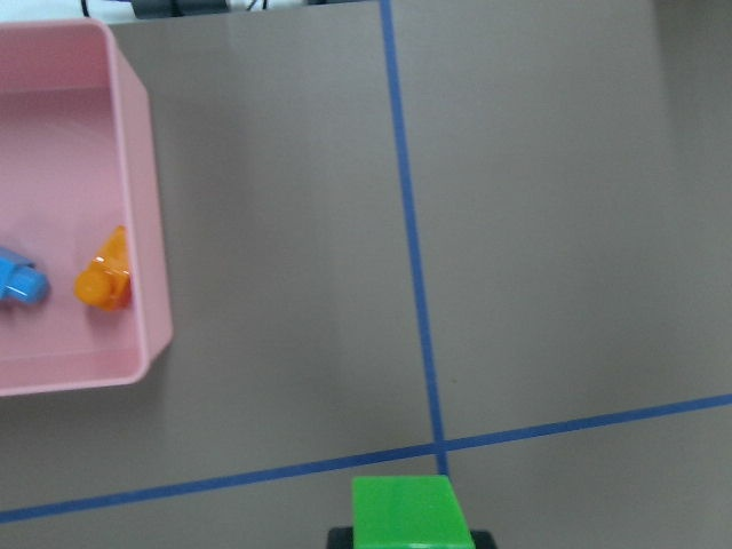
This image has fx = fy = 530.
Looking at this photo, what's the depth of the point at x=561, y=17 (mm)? 482mm
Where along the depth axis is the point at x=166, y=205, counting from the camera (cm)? 45.1cm
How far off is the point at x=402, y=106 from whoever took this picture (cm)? 46.9cm
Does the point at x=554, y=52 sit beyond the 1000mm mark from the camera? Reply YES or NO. NO
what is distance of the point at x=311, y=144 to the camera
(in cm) 46.3cm
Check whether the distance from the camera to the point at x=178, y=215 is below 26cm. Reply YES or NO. NO
